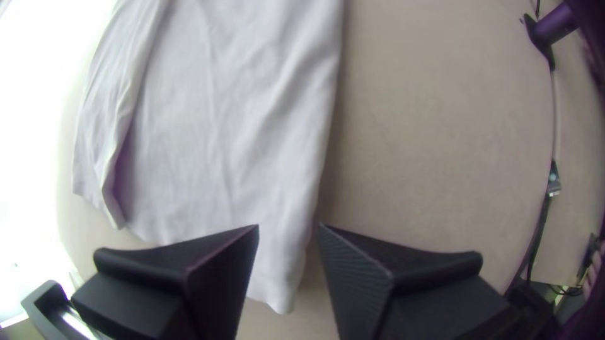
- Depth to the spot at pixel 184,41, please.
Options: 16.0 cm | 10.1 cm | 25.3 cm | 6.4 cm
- 16.0 cm
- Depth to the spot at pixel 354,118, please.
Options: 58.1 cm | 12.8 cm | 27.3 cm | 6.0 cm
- 12.8 cm
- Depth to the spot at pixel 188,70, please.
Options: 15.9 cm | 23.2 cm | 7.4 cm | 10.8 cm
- 15.9 cm
